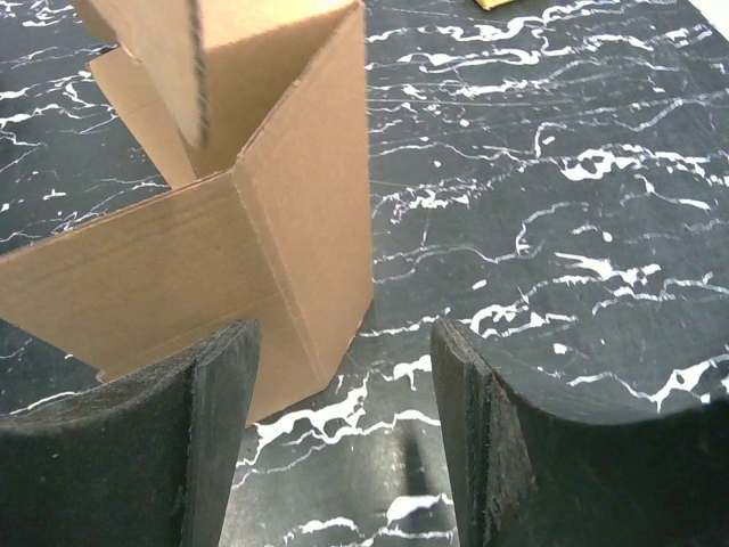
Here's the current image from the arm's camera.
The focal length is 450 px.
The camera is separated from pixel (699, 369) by 25.0 cm.
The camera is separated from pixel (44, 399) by 25.3 cm.
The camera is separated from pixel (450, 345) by 11.9 cm.
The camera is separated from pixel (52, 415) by 7.0 cm.
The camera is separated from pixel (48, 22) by 43.4 cm.
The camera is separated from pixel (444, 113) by 35.5 cm.
